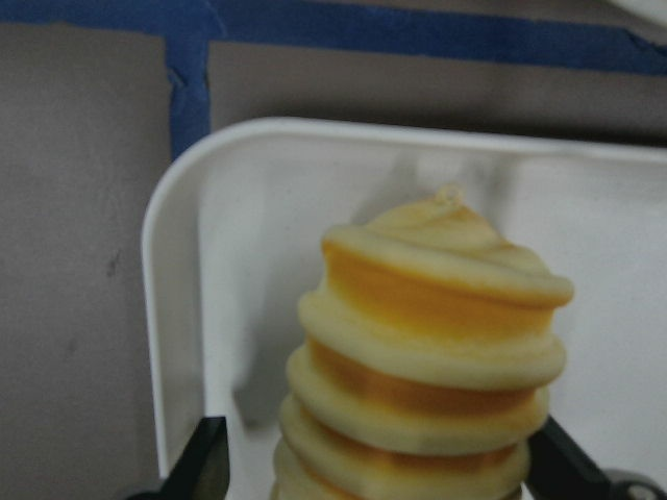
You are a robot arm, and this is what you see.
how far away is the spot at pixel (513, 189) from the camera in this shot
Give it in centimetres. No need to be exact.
Somewhere near 12 cm.

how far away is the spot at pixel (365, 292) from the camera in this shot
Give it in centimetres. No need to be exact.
Close to 10 cm.

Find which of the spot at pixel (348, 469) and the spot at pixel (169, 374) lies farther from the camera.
The spot at pixel (169, 374) is further away.

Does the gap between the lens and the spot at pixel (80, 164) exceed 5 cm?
yes

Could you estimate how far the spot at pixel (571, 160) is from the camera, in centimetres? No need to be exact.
About 12 cm from the camera.

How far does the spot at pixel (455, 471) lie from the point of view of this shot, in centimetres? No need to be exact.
I'd estimate 11 cm.

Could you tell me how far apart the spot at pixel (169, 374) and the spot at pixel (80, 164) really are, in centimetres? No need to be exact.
About 6 cm.

